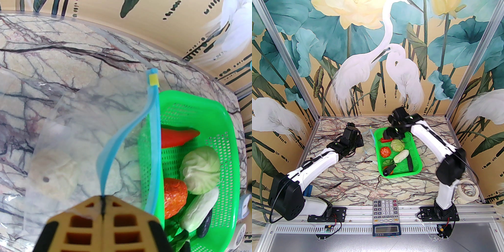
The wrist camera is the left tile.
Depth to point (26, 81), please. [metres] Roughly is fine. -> 0.24 m.
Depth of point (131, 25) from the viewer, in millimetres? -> 390 mm.
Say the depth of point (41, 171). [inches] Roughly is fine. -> 9 in.
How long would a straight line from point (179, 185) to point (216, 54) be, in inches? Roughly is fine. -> 18 in.
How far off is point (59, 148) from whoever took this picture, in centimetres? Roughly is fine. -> 24 cm.
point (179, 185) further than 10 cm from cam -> Yes.
